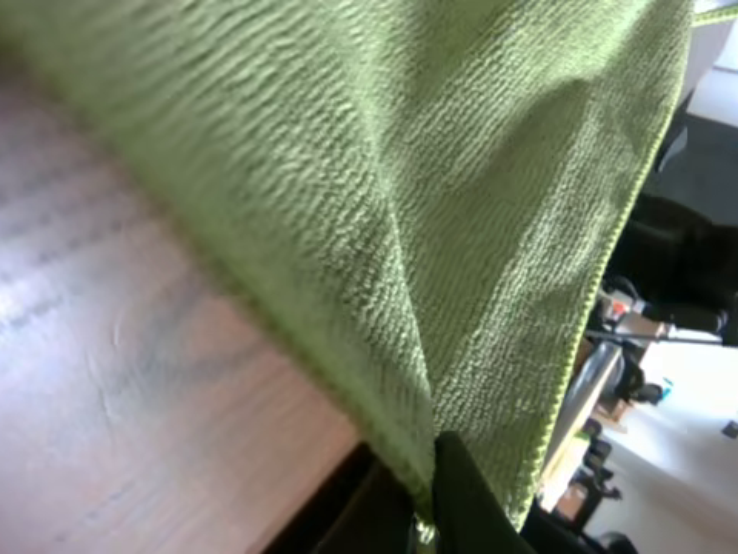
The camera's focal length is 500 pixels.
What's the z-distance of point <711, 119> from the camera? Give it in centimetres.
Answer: 308.3 cm
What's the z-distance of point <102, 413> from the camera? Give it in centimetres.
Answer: 14.8 cm
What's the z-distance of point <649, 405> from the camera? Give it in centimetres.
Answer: 393.3 cm
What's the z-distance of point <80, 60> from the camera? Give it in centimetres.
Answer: 9.7 cm
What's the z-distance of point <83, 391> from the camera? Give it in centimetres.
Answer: 14.0 cm
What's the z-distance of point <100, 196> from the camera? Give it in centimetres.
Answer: 11.9 cm
